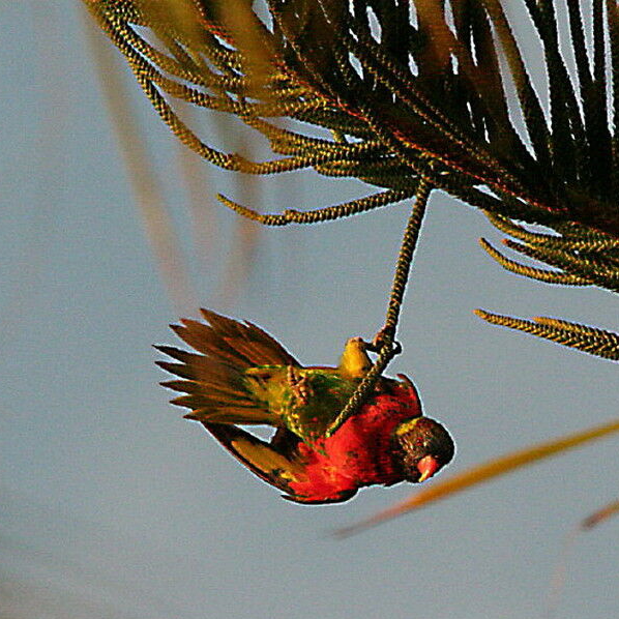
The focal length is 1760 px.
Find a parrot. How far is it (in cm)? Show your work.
Pixel: (302, 412)
Edges: (157, 348), (439, 468)
Size in pixels = √((439 - 157)² + (468 - 348)²) = 306 px
Physical size ≈ 23.0 cm
Depth = focal length × physical size / size in pixels = 1760 × 23.0 / 306 = 132.3 cm
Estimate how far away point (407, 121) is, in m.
1.17
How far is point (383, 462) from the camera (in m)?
1.32
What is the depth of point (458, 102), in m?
1.17
